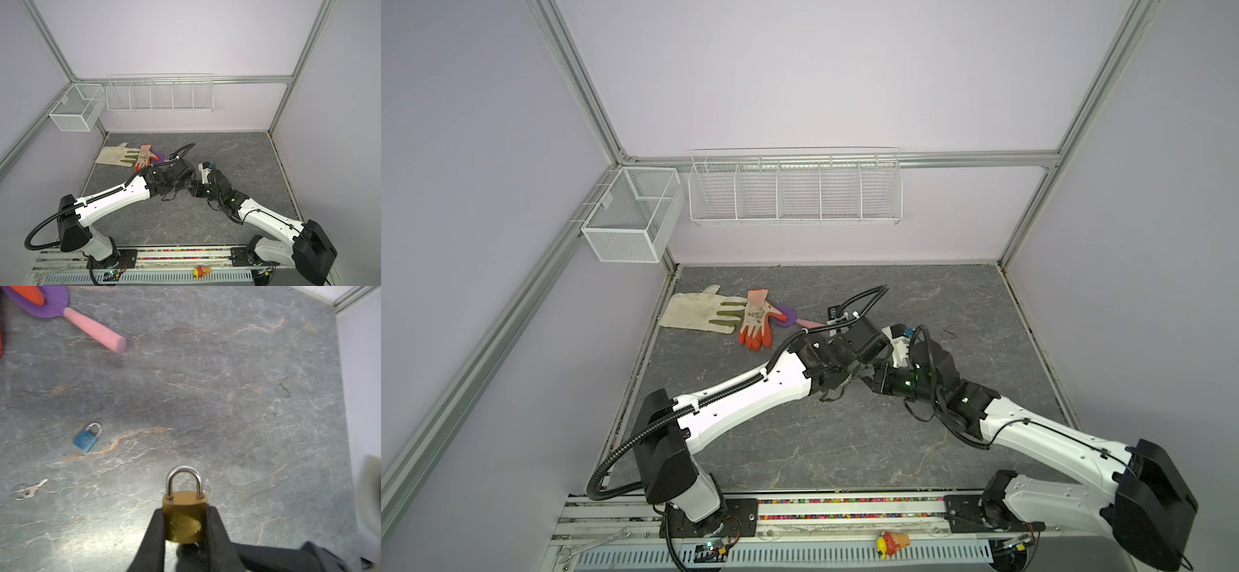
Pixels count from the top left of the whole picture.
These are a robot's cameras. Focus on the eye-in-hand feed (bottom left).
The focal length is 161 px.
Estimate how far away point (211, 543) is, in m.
0.066
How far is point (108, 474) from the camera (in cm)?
25.5
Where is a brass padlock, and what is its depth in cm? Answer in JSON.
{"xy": [185, 521], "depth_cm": 8.0}
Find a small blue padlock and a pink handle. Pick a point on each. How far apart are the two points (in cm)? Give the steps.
Small blue padlock: pixel (87, 438), depth ≈ 24.2 cm
Pink handle: pixel (88, 325), depth ≈ 24.9 cm
Offset in the image plane ≈ 16.3 cm
Depth offset = 24.9 − 24.2 = 0.7 cm
Straight-line distance = √(offset in the image plane² + depth offset²) = √(16.3² + 0.7²) = 16.3 cm
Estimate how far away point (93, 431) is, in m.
0.255
